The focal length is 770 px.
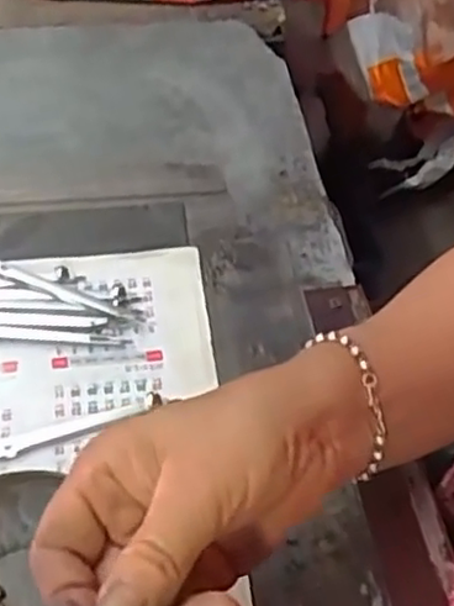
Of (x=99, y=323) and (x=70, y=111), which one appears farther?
(x=70, y=111)

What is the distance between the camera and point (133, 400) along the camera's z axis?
42.7cm

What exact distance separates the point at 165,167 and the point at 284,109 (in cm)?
10.3

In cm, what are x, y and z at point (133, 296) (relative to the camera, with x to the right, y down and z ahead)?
(-5.7, -0.5, 46.4)

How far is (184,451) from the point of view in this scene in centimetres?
28.2

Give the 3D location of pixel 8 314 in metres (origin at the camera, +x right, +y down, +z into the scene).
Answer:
(-0.128, 0.006, 0.446)

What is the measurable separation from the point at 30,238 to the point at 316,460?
26.0cm

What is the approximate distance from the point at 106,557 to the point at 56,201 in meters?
0.28

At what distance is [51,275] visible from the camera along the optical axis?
0.47 meters

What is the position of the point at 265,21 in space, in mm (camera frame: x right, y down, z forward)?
(33, -244, 654)

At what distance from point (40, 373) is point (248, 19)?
1.233 feet

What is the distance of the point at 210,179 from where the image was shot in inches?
20.88

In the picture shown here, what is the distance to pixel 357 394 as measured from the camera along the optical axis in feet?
1.06

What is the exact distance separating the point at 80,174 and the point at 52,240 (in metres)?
0.07

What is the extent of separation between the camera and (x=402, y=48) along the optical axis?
110.3cm

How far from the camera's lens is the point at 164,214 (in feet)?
1.67

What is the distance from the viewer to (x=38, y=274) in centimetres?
46.5

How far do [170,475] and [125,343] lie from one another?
7.03 inches

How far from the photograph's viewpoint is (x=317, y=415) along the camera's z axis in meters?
0.31

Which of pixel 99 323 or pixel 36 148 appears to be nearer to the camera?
pixel 99 323
